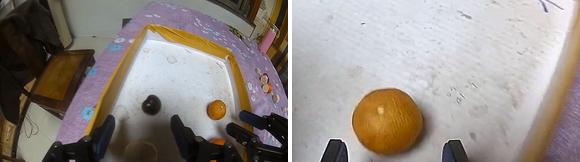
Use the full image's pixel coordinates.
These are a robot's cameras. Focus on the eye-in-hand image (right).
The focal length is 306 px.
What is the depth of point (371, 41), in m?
0.187
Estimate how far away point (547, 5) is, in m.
0.190
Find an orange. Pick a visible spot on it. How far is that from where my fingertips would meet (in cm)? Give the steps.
Where the fingertips would meet: at (394, 153), depth: about 12.9 cm
Orange: at (388, 120), depth: about 13.1 cm
Ahead = object depth - fingertip depth = 13.1 - 12.9 = 0.2 cm
Right of the fingertips: about -0.3 cm
Down from the fingertips: about -1.4 cm
Total distance = sqrt(ahead^2 + right^2 + down^2) = sqrt(0.2^2 + (-0.3)^2 + (-1.4)^2) = 1.4 cm
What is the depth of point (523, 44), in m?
0.175
